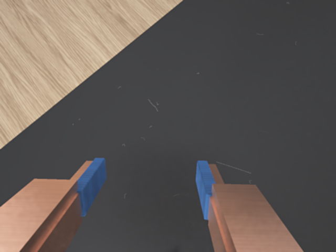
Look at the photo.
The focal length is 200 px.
Report the depth value at point column 261, row 34.

The depth is 18.5 cm.

how far away is point column 143, row 175 from the camera in this shot

Its depth is about 16.7 cm.

Point column 98, row 60 vs point column 234, row 74: is the first one nearer the camera?

no

